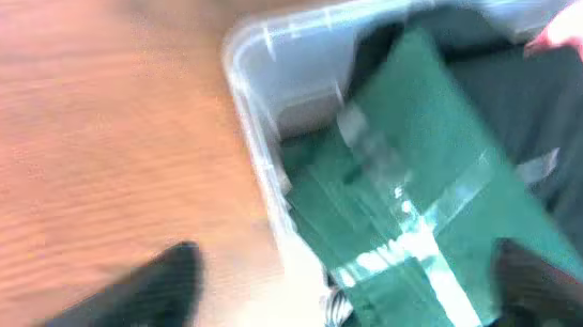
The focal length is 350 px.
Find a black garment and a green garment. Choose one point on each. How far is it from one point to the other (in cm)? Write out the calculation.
Black garment: pixel (530, 93), depth ≈ 23.1 cm
Green garment: pixel (398, 172), depth ≈ 21.5 cm
Gap in the image plane ≈ 10.4 cm
Depth gap = 23.1 − 21.5 = 1.6 cm
Total distance = √(gap in the image plane² + depth gap²) = √(10.4² + 1.6²) = 10.5 cm
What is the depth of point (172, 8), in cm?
36.3
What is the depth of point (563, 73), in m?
0.235
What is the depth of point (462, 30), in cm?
24.8
